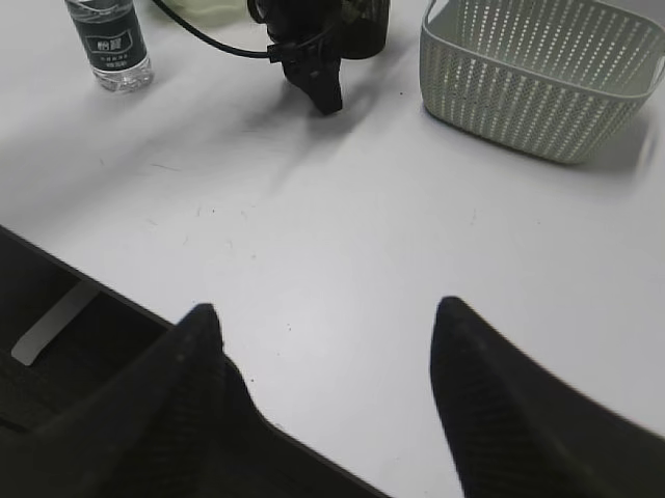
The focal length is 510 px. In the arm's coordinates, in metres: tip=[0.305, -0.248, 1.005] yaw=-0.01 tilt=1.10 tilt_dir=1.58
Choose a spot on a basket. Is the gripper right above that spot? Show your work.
Basket: pixel (546, 78)
Going straight down, the gripper lands: below the image
Offset right in the image ~ 0.174 m
Offset up in the image ~ 0.292 m
Image right, in the arm's axes = (cos(yaw), sin(yaw)) = (cos(-0.01), sin(-0.01)) = (1.000, -0.010)
Image up, in the arm's axes = (-sin(yaw), cos(yaw)) = (0.010, 1.000)
Move = offset right * image right + offset up * image up = 0.174 * (1.000, -0.010) + 0.292 * (0.010, 1.000) = (0.177, 0.290) m
Target = tip + move = (0.305, -0.248) + (0.177, 0.290) = (0.482, 0.042) m
Length of the move = sqrt(0.177**2 + 0.290**2) = 0.340 m
Lined up (within 0.02 m)? 0.340 >= 0.02, so no
